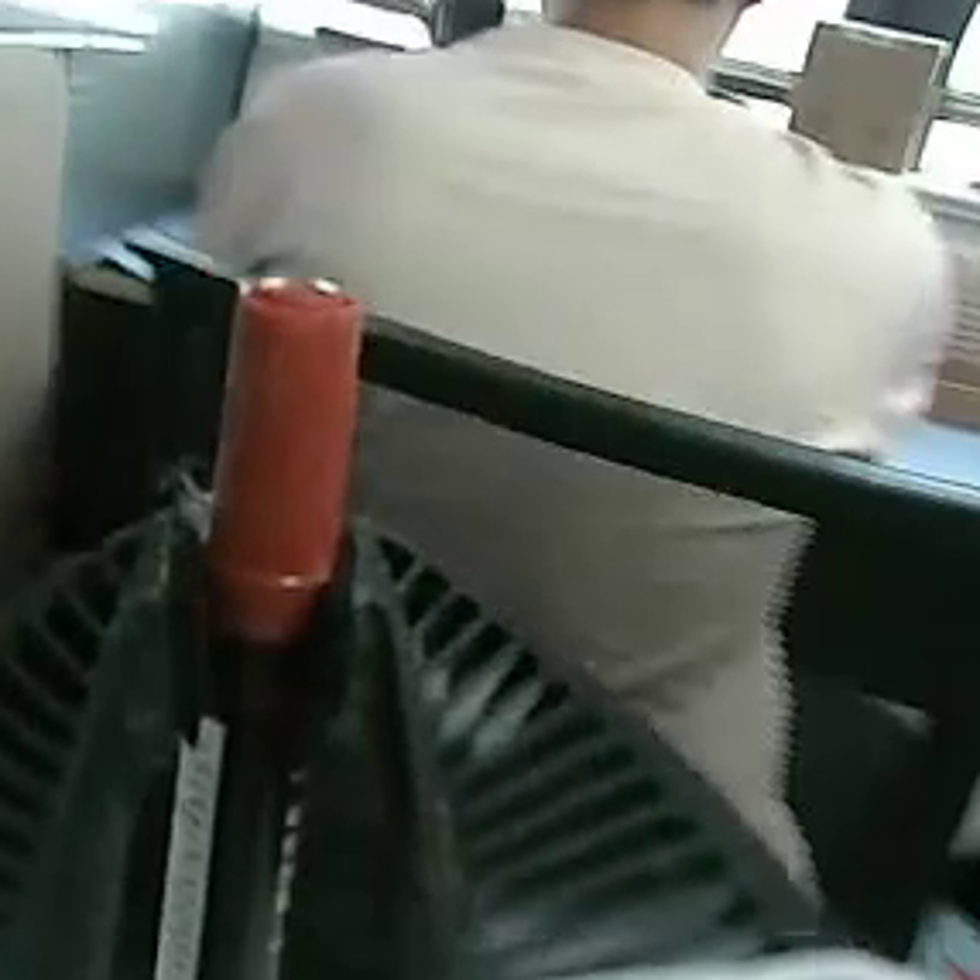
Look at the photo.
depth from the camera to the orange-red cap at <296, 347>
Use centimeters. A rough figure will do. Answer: The camera is 13 cm from the orange-red cap at <296, 347>.
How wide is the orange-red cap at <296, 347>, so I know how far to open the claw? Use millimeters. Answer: The orange-red cap at <296, 347>: about 11 mm.
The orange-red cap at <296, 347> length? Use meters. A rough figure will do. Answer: I'd guess 0.03 m.
